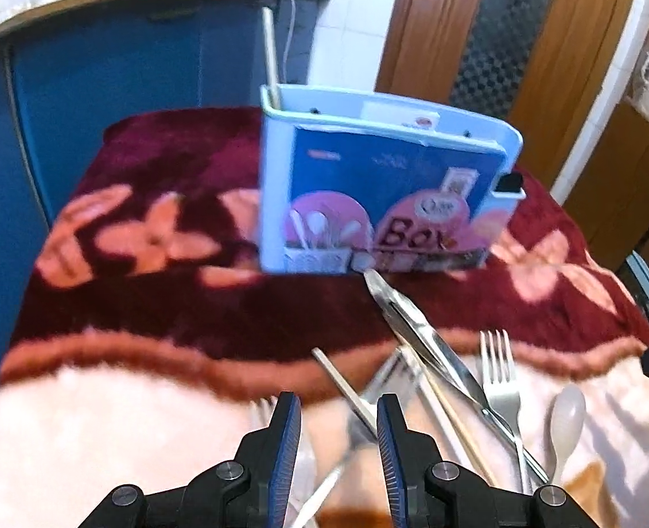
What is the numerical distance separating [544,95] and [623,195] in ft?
1.751

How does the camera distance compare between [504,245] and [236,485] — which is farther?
[504,245]

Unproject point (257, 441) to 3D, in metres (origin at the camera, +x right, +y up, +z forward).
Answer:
(-0.018, -0.046, 0.085)

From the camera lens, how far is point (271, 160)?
0.607ft

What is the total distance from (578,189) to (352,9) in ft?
3.726

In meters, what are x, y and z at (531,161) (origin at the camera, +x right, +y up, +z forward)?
(0.864, 0.465, 1.284)

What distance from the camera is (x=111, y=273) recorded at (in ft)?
0.781

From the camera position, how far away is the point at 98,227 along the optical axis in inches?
9.88

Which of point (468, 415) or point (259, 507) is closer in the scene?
point (259, 507)

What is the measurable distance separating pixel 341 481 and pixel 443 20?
144.4 cm

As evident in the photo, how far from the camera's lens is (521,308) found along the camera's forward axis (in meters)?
0.245

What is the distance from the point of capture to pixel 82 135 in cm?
47.3

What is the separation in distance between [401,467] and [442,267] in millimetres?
202

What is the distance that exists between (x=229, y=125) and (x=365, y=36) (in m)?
1.131

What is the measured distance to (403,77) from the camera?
1.259 meters

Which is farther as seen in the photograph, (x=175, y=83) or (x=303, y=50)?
(x=303, y=50)

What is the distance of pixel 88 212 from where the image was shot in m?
0.260

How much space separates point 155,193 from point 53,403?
0.198 m

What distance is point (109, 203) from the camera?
272mm

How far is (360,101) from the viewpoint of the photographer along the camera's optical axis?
224 mm

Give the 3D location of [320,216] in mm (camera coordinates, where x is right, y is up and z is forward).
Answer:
(-2, 28, 205)

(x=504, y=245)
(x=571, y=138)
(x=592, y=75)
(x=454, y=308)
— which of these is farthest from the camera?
(x=571, y=138)

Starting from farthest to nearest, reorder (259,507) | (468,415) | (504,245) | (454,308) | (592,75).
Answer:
1. (592,75)
2. (504,245)
3. (454,308)
4. (468,415)
5. (259,507)
